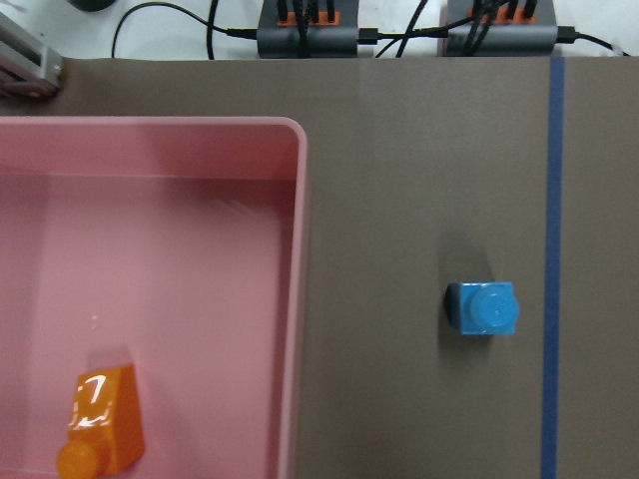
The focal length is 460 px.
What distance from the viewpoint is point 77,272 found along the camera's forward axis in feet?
1.133

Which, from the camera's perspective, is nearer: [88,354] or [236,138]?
[236,138]

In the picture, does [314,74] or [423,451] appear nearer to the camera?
[423,451]

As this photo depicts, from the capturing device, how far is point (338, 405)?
1.044 ft

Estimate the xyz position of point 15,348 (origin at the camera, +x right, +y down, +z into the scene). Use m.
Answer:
(-0.228, 0.083, 0.344)

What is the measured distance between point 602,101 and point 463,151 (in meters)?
0.102

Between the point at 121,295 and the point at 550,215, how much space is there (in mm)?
312

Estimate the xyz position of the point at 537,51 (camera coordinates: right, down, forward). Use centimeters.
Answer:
(19.3, -16.6, 41.0)

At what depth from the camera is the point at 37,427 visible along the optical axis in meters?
0.336

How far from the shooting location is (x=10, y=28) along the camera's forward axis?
1.006 ft

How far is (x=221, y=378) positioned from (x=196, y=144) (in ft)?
0.539

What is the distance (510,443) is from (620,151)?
8.39 inches

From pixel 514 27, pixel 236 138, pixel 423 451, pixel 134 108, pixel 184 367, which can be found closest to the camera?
pixel 236 138

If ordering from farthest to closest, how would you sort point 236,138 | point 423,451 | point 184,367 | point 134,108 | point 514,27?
point 514,27 → point 134,108 → point 184,367 → point 423,451 → point 236,138

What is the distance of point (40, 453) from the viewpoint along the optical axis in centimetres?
33.4

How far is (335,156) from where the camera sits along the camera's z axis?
337 millimetres

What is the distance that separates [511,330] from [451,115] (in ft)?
0.513

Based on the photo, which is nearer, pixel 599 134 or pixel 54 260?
pixel 599 134

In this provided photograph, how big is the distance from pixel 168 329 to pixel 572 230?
0.292 metres

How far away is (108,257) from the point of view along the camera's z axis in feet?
1.130

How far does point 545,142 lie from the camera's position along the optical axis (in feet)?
1.062

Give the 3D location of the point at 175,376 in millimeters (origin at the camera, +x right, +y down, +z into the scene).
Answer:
(-104, 99, 330)

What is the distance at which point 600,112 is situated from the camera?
322 mm
